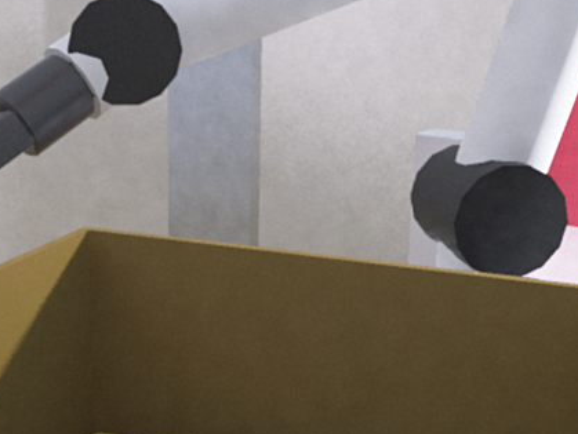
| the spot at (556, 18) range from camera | 788mm |
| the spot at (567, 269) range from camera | 1200mm |
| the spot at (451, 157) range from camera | 865mm |
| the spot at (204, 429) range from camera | 492mm |
